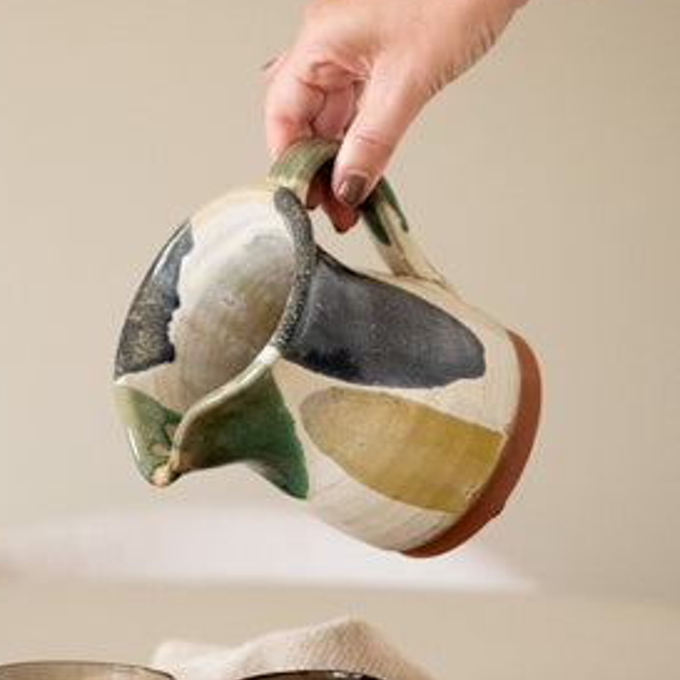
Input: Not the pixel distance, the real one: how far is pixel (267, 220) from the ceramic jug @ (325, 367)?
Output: 8.3 centimeters
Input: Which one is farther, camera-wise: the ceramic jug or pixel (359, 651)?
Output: pixel (359, 651)
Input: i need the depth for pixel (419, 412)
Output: 116.8 centimeters
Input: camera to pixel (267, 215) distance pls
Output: 119.7 centimeters
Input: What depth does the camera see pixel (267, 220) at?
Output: 119.9 centimeters
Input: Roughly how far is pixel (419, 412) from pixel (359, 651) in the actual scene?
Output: 19.1 centimeters
